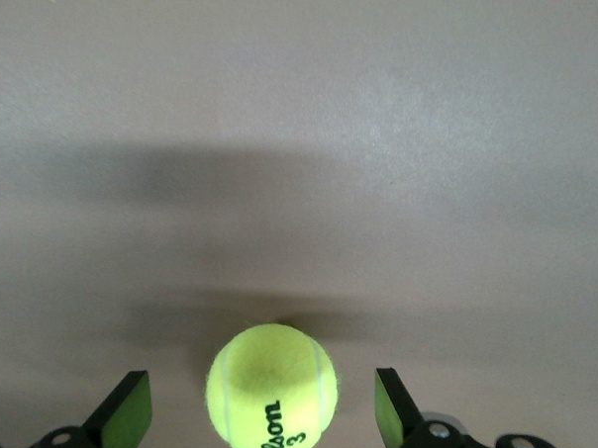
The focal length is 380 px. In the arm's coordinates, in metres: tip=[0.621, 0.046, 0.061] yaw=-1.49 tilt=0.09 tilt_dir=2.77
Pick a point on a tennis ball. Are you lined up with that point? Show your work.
Tennis ball: at (271, 392)
Where the gripper would land: (267, 354)
Gap right in the image ≈ 0.003 m
Gap up in the image ≈ -0.013 m
Image right, in the arm's axes = (cos(yaw), sin(yaw)) = (cos(-1.49), sin(-1.49)) = (0.081, -0.997)
Image up, in the arm's axes = (-sin(yaw), cos(yaw)) = (0.997, 0.081)
Move = gap right × image right + gap up × image up = 0.003 × (0.081, -0.997) + (-0.013) × (0.997, 0.081) = (-0.013, -0.004) m
Goal = tip + move = (0.621, 0.046) + (-0.013, -0.004) = (0.608, 0.042) m
Distance to move = √((-0.013)² + (-0.004)²) = 0.014 m
Lined up (within 0.02 m)? 0.014 < 0.02, so yes
